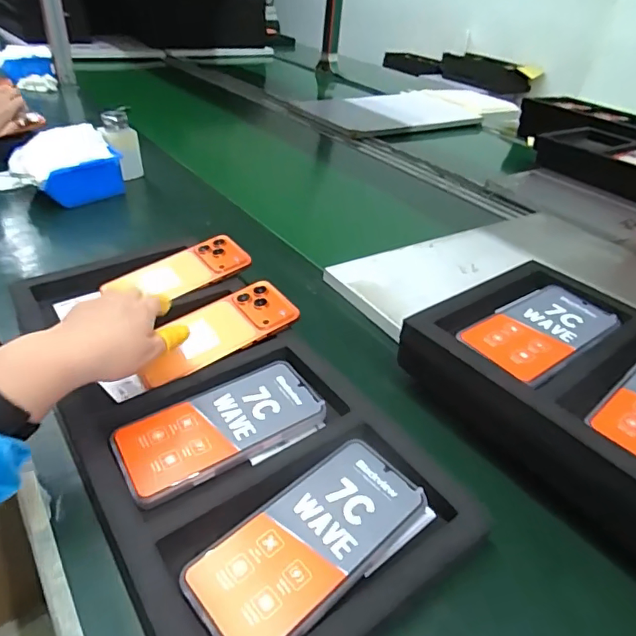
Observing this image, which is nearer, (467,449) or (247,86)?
(467,449)

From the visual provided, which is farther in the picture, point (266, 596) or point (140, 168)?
point (140, 168)

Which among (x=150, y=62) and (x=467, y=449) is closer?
(x=467, y=449)

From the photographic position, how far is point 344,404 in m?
0.423

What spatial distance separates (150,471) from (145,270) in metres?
0.276

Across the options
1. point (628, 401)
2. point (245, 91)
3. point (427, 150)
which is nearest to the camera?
point (628, 401)

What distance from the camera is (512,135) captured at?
1.370 m

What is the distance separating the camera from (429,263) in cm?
65.5

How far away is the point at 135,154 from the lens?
83.1 centimetres

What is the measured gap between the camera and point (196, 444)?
0.387 m

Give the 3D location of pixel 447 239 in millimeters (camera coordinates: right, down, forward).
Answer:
(192, -117, 719)

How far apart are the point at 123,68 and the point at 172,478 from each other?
1800mm

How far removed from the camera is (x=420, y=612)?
12.67 inches

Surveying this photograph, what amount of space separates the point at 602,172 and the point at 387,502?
91.5 cm

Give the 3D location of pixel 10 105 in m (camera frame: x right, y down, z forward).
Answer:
(-0.543, -0.375, 0.857)

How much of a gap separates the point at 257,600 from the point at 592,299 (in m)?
0.418

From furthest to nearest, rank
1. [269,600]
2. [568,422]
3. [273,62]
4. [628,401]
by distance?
[273,62] → [628,401] → [568,422] → [269,600]

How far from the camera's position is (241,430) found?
0.398m

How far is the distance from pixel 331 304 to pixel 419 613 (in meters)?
0.345

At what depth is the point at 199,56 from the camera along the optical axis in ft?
6.243

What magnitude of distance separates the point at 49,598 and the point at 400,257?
0.519 metres

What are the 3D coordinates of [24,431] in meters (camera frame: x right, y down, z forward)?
(-0.197, 0.076, 0.325)

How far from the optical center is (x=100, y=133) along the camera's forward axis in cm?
78.4
